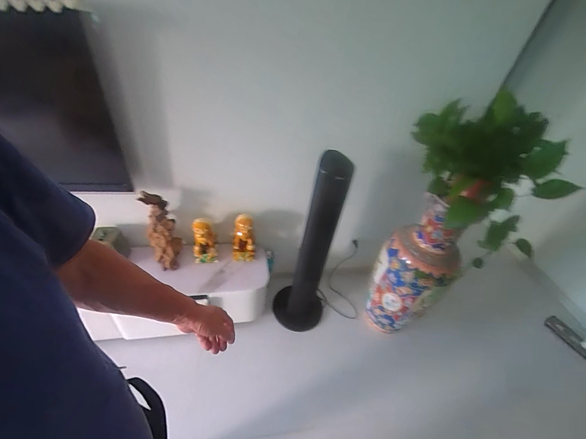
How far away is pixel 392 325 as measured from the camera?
4.963ft

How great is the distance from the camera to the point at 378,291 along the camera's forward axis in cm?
146.1

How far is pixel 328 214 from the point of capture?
1.31m

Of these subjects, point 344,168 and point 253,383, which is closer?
point 344,168

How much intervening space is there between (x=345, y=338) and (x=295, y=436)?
54.8 centimetres

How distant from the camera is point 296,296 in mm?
1643

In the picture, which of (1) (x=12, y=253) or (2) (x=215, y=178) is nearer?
(1) (x=12, y=253)

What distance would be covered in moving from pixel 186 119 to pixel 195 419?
47.78 inches

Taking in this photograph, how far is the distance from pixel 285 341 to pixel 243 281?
0.45 meters

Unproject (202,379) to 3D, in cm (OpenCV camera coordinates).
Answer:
(-41.9, 74.5, 132.4)

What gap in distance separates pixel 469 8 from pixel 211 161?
918 millimetres

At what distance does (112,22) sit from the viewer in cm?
74.0

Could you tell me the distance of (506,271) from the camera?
2.25 m

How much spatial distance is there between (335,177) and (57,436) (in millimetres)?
975

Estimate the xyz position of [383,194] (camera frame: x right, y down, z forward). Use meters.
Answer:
(0.442, -0.122, 1.397)

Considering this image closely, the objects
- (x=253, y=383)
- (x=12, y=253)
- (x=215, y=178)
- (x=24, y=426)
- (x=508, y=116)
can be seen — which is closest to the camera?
(x=24, y=426)

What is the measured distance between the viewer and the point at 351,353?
153.9 centimetres

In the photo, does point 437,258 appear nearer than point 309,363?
Yes

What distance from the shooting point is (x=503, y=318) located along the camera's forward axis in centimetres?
210.5

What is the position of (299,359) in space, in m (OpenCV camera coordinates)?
(0.032, 0.732, 1.494)

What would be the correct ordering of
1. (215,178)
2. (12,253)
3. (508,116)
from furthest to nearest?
(215,178), (508,116), (12,253)

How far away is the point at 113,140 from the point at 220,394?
116.0cm

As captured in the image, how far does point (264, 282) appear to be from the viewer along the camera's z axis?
1401 mm
